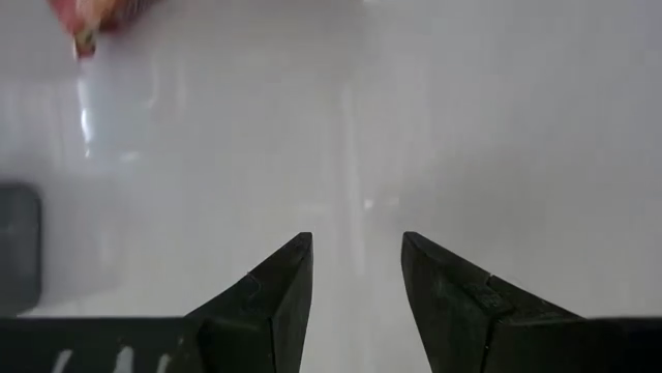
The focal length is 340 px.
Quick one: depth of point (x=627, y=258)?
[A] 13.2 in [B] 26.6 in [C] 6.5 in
C

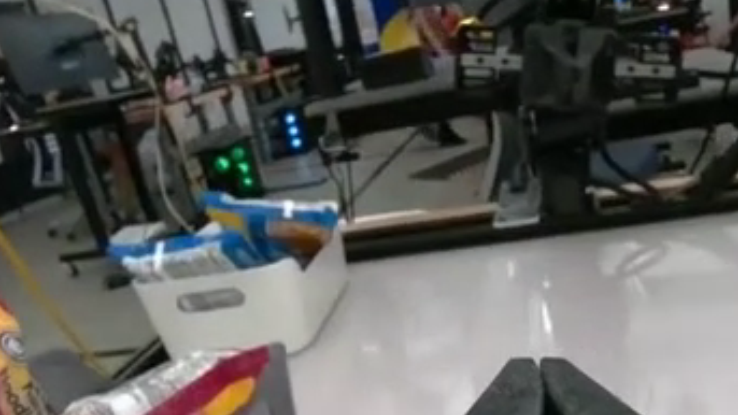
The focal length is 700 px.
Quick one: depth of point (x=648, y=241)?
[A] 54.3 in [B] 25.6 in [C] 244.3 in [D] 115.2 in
B

